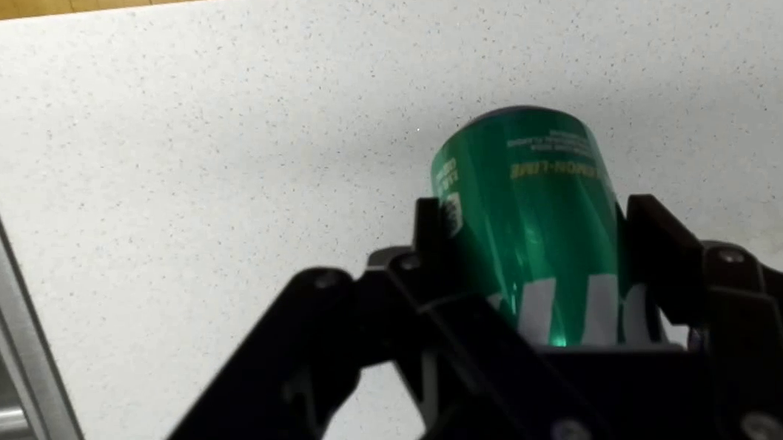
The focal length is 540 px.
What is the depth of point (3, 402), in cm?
67.7
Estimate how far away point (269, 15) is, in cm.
46.1
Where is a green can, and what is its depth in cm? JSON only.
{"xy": [536, 239], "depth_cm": 13.6}
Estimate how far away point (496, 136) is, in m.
0.157
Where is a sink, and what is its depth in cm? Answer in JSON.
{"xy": [6, 299], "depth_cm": 51.6}
